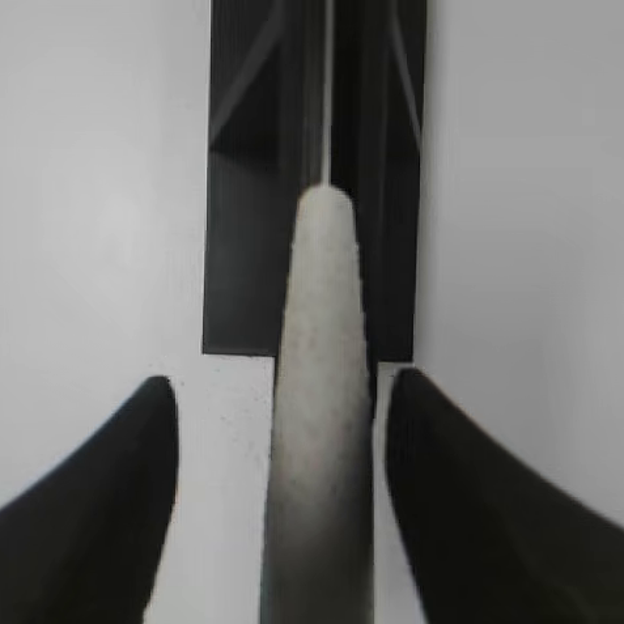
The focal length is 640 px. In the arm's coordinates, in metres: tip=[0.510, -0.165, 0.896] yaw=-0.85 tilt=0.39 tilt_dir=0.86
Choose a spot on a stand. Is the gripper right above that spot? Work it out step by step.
Stand: pixel (251, 196)
Spot straight below the gripper: (285, 424)
Error right in the image ≈ -0.016 m
Error up in the image ≈ 0.055 m
Image right, in the arm's axes = (cos(yaw), sin(yaw)) = (cos(-0.85), sin(-0.85)) = (0.660, -0.751)
Image up, in the arm's axes = (-sin(yaw), cos(yaw)) = (0.751, 0.660)
Move = error right × image right + error up × image up = -0.016 × (0.660, -0.751) + 0.055 × (0.751, 0.660) = (0.031, 0.048) m
Target = tip + move = (0.510, -0.165) + (0.031, 0.048) = (0.541, -0.117) m
Distance to move = √(0.031² + 0.048²) = 0.057 m
Lined up (within 0.02 m)? 0.057 ≥ 0.02, so no
